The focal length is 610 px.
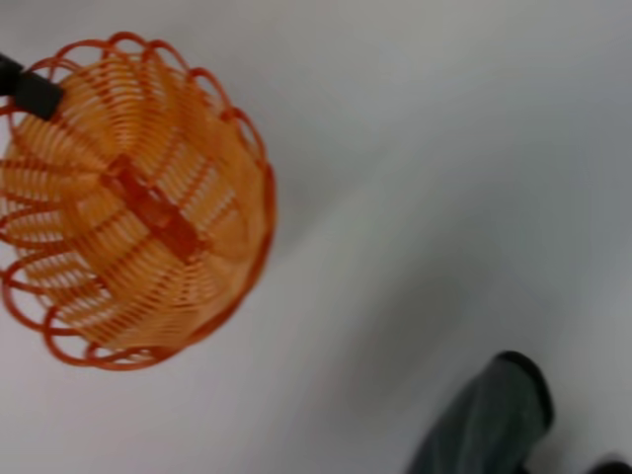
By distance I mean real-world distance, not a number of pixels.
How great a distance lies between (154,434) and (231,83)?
0.222 metres

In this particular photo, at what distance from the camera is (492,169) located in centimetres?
35.6

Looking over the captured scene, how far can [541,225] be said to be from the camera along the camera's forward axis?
0.346m

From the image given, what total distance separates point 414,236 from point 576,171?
0.096 m

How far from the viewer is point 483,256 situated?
350 mm

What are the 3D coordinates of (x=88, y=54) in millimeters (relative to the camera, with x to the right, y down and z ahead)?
(-142, -119, 416)

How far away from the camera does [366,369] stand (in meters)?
0.353

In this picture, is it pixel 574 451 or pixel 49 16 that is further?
pixel 49 16

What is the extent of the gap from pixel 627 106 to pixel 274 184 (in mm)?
206

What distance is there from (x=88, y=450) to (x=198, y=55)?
10.15 inches

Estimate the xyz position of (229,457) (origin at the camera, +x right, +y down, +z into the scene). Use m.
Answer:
(-0.041, 0.132, 0.360)

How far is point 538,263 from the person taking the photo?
0.343 meters

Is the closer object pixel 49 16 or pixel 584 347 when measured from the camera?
pixel 584 347

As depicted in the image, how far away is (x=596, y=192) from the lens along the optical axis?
34.2cm

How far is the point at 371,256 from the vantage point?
361 millimetres

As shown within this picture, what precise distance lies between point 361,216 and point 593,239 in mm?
128

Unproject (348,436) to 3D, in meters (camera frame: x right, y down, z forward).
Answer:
(0.027, 0.117, 0.350)

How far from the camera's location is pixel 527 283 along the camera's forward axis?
1.125ft

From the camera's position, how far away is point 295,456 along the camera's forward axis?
13.91 inches

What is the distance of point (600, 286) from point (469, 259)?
0.228ft
